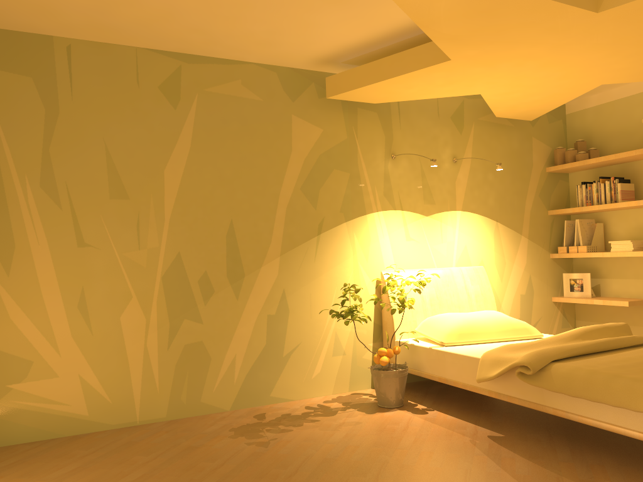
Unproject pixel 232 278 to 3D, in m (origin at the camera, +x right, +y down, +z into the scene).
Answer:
(-0.61, 0.25, 3.79)

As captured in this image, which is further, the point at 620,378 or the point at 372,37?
the point at 372,37

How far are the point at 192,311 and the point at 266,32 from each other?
1.83m

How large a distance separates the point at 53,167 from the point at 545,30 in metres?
2.88

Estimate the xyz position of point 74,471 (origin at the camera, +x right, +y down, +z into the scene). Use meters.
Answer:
(-1.21, 1.13, 2.73)

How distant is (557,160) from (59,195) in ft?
13.6

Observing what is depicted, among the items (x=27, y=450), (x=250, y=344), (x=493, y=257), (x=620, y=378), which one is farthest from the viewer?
(x=493, y=257)

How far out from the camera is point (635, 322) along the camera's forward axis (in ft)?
15.5

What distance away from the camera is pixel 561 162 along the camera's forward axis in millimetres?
5083

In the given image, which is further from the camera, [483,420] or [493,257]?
[493,257]

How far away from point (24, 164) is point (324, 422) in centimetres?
236

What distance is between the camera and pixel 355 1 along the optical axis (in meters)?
3.04

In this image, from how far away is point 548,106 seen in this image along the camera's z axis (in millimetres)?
4433

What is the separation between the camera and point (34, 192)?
328cm

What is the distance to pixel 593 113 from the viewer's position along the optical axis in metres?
5.06

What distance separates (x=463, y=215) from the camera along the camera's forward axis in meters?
4.71

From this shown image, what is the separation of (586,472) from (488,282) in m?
2.25

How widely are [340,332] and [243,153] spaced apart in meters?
1.48

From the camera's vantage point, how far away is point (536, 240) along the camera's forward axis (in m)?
5.08

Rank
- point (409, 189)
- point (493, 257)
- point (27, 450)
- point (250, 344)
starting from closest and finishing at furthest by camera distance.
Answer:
point (27, 450)
point (250, 344)
point (409, 189)
point (493, 257)

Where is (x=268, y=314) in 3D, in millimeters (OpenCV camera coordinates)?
(-371, 516, 3893)

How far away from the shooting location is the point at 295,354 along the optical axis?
156 inches

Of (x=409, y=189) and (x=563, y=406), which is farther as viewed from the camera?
(x=409, y=189)
